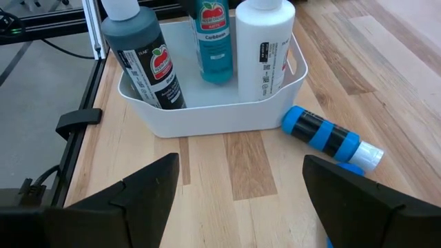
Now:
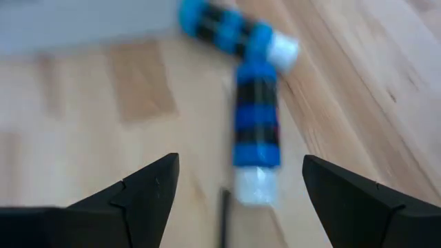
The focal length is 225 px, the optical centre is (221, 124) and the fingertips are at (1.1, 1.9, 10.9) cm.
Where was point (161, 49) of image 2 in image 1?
[263, 140]
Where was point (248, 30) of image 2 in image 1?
[340, 137]
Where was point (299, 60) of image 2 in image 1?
[381, 164]
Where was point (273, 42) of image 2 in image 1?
[359, 147]
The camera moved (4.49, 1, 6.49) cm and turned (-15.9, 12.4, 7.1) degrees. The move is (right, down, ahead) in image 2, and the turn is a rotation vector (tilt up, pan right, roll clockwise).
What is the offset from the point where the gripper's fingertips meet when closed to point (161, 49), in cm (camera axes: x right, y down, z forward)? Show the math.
Same point in image 1: (263, 140)
Lens distortion: small
With the camera's turn undone = (263, 140) rotated by (15.9, -12.4, -7.1) degrees = (212, 75)
Shift in x = 212 − 161 = 51 px
Pixels from centre = 212 − 221 = -9 px
Depth = (focal length × move right − pixels from centre × move ahead) / shift = (225 × 4.49 − (-9) × 6.49) / 51 = (1010.25 − (-58.41)) / 51 = 1068.66 / 51 = 21.0 cm
Right of the camera = (x − centre x) × depth / focal length = (161 − 221) × 21.0 / 225 = -5.6 cm
Down from the camera = (y − centre y) × depth / focal length = (49 − 124) × 21.0 / 225 = -7.0 cm
From the fingertips = (right, down, depth) − fingertips = (-5.6, -7.0, 21.0) − (1.1, 1.9, 10.9) = (-6.7, -8.9, 10.1) cm
Is that point where the fingertips would close? no
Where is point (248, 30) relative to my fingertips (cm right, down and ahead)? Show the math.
Same point in image 1: (340, 137)
Lens distortion: small
With the camera's turn undone = (340, 137) rotated by (15.9, -12.4, -7.1) degrees = (283, 64)
Shift in x = 283 − 248 = 35 px
Pixels from centre = 283 − 221 = 62 px
Depth = (focal length × move right − pixels from centre × move ahead) / shift = (225 × 4.49 − 62 × 6.49) / 35 = (1010.25 − 402.38) / 35 = 607.87 / 35 = 17.4 cm
Right of the camera = (x − centre x) × depth / focal length = (248 − 221) × 17.4 / 225 = 2.1 cm
Down from the camera = (y − centre y) × depth / focal length = (30 − 124) × 17.4 / 225 = -7.3 cm
From the fingertips = (right, down, depth) − fingertips = (2.1, -7.3, 17.4) − (1.1, 1.9, 10.9) = (1.0, -9.2, 6.5) cm
Is that point where the fingertips would close? no
